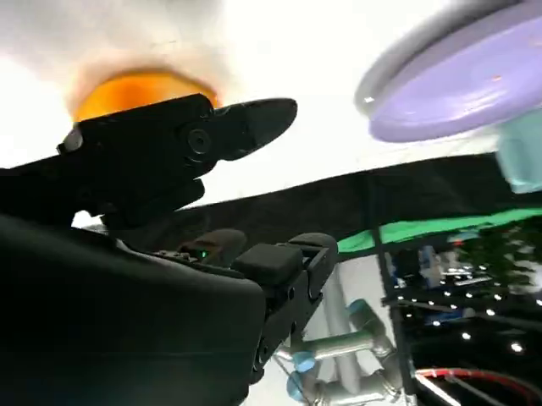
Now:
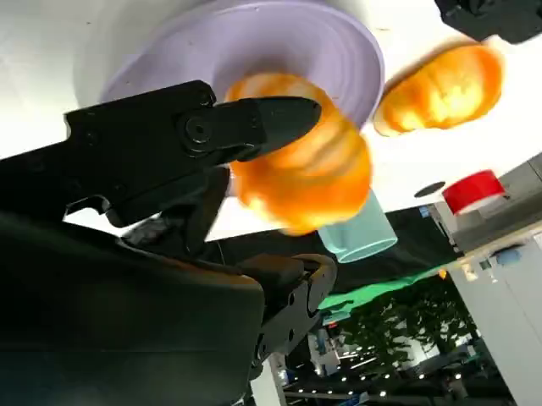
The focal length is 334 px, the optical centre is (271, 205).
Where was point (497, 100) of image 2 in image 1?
out of view
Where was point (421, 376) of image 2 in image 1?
[538, 302]
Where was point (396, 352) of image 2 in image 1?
[517, 275]
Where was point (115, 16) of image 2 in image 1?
[421, 23]
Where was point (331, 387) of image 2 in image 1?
[433, 299]
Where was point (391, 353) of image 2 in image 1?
[510, 275]
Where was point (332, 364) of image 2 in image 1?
[436, 278]
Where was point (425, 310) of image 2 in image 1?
out of view
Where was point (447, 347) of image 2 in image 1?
out of view
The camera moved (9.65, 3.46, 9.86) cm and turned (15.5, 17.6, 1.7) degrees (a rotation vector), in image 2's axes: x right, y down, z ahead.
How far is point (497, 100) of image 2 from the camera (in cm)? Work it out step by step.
In image 1: out of view, so can't triangulate
Depth ≈ 26.1 cm
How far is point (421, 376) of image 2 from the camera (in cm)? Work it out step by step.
In image 1: (538, 302)
Lens distortion: small
Corrected for the turn = (538, 302) rotated by (-15.5, -17.6, -1.7) degrees = (421, 377)
Parallax in y = 377 − 376 = 1 px, too small to triangulate
Depth ≈ 423.7 cm
